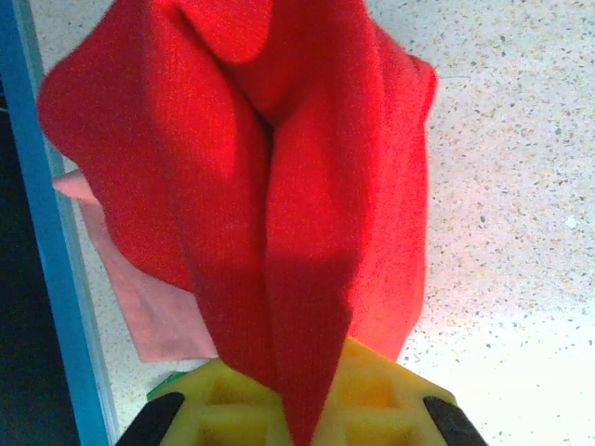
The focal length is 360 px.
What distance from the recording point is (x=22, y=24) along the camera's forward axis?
389 mm

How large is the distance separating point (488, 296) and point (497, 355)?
0.162 feet

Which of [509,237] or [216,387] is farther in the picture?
[509,237]

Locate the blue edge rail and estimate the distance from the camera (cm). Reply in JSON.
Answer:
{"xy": [60, 280], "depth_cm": 40.3}

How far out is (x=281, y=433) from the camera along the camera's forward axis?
0.174 feet

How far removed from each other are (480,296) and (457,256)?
0.037 meters

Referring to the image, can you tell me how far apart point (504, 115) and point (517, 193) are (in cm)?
6.2

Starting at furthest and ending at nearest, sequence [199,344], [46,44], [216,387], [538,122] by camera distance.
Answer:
[46,44], [199,344], [538,122], [216,387]

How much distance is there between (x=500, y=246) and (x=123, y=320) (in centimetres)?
36.8

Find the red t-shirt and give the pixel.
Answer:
[280,186]

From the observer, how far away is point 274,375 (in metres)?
0.068

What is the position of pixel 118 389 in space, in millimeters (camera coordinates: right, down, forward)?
(-193, 180, 386)

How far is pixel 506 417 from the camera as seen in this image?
29.7 cm

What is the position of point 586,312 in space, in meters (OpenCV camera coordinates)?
(0.224, 0.070, 0.278)

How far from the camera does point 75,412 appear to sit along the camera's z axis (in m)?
0.411

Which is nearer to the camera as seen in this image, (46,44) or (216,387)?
(216,387)

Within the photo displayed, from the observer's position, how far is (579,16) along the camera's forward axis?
0.875ft

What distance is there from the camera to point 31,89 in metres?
0.392

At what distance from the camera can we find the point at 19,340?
0.377 m
